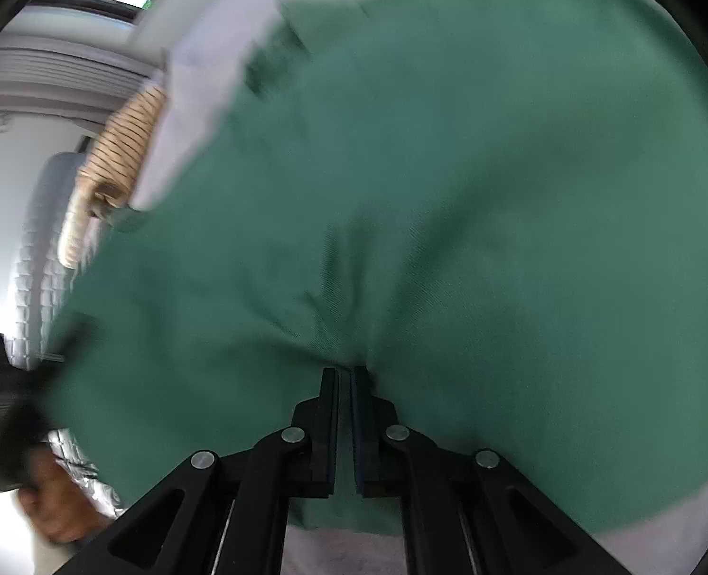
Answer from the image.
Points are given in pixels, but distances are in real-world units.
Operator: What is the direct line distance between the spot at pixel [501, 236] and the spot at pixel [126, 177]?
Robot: Approximately 787 millimetres.
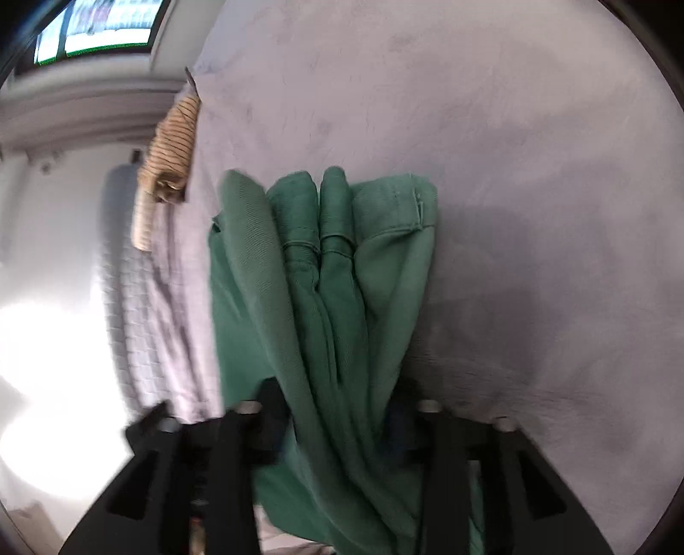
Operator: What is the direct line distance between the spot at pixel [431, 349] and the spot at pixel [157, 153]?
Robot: Approximately 916 millimetres.
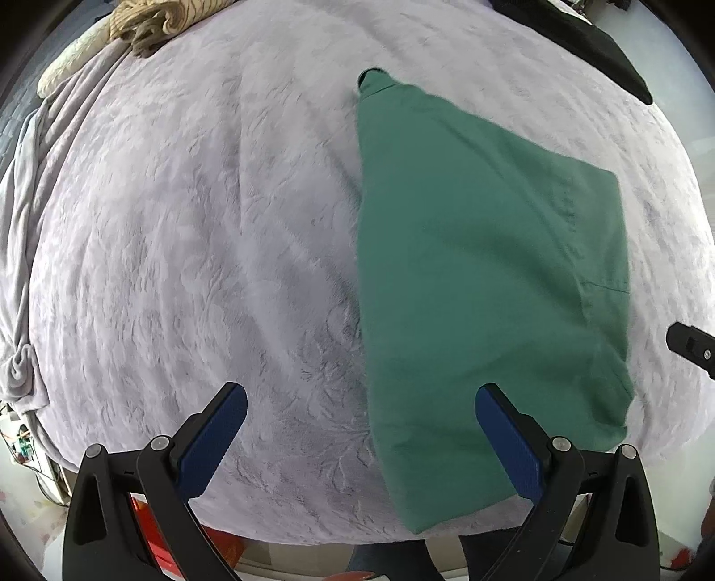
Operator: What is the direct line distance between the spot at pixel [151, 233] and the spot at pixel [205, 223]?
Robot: Approximately 87 millimetres.
